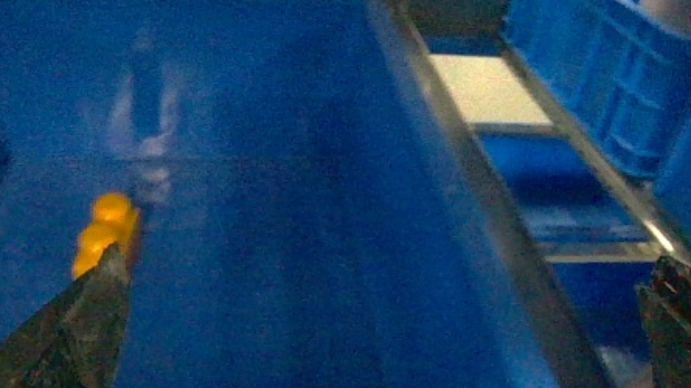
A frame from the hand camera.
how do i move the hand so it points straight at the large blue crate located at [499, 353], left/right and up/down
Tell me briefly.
Shift 2.5 in to the right and 5.3 in down.
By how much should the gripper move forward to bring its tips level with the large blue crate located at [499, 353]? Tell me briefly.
4.1 in forward.
